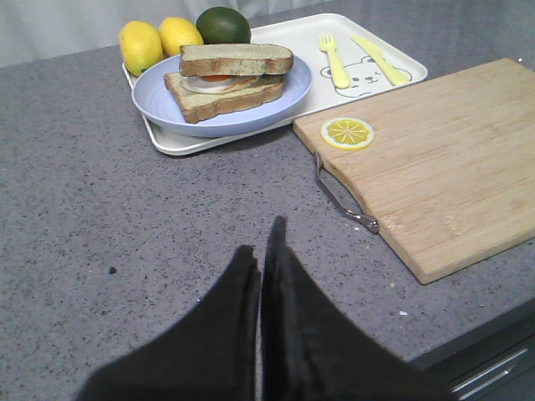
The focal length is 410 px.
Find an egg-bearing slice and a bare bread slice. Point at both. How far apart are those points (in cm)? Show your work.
Egg-bearing slice: at (196, 83), depth ≈ 50.4 cm
Bare bread slice: at (231, 58), depth ≈ 47.6 cm
Offset in the image plane ≈ 5.1 cm
Depth offset = 50.4 - 47.6 = 2.8 cm
Straight-line distance = √(offset in the image plane² + depth offset²) = √(5.1² + 2.8²) = 5.8 cm
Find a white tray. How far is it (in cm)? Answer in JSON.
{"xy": [296, 33], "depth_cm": 69.5}
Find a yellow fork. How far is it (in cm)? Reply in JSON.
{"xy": [328, 43], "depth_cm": 64.6}
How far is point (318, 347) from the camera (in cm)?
6.9
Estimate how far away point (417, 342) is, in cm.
29.9
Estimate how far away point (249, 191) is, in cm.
42.1
